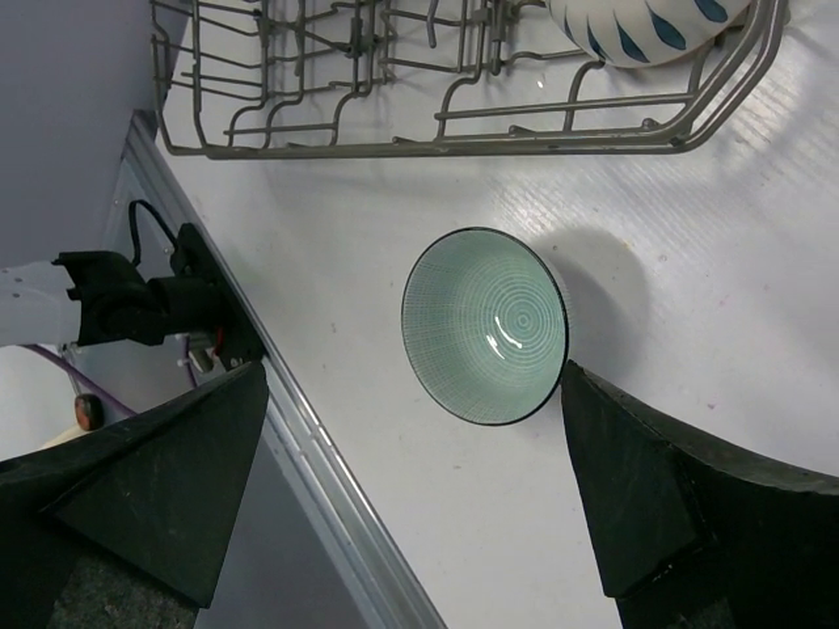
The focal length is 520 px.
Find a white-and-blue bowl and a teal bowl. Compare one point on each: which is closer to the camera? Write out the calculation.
White-and-blue bowl: pixel (643, 26), depth ≈ 22.4 cm
Teal bowl: pixel (485, 326), depth ≈ 34.0 cm
Compare the depths: 22.4 < 34.0
Closer to the camera: white-and-blue bowl
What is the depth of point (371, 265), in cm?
42.5
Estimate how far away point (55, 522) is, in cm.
6.7
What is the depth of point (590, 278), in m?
0.307
